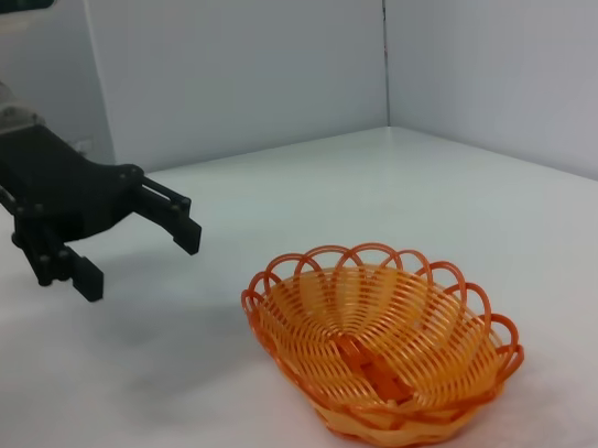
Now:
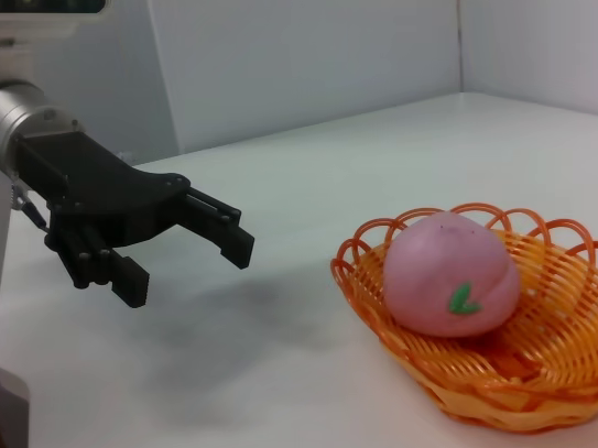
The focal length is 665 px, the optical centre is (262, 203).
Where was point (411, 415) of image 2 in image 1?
[303, 433]
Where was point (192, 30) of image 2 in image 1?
[134, 58]
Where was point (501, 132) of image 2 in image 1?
[418, 168]
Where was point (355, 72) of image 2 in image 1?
[290, 103]
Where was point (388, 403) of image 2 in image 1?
[285, 422]
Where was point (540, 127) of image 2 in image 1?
[452, 164]
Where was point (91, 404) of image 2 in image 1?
[18, 422]
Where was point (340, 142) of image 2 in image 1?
[273, 171]
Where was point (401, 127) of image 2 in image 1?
[330, 158]
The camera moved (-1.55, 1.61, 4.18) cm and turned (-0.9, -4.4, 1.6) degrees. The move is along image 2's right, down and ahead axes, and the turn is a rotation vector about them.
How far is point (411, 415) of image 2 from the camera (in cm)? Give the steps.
Same point in image 1: (303, 433)
Lens distortion: small
Corrected for the turn = (303, 433) rotated by (0.9, 4.4, -1.6) degrees = (361, 421)
Disparity in x = 361 − 411 = -50 px
Pixels from centre = 361 − 262 = 99 px
Depth = (focal length × move right − pixels from centre × move ahead) ÷ disparity = (665 × (-1.55) − 99 × 4.18) ÷ (-50) = (-1030.75 − 413.82) ÷ (-50) = -1444.57 ÷ (-50) = 28.9 cm
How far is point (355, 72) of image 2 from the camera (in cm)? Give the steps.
Same point in image 1: (290, 103)
Lens distortion: small
Corrected for the turn = (290, 103) rotated by (0.9, 4.4, -1.6) degrees = (339, 90)
Disparity in y = 90 − 72 = 18 px
Pixels from centre = 90 − 203 = -113 px
Depth = (focal length × move down − pixels from centre × move ahead) ÷ disparity = (665 × 1.61 − (-113) × 4.18) ÷ 18 = (1070.65 − (-472.34)) ÷ 18 = 1542.99 ÷ 18 = 85.7 cm
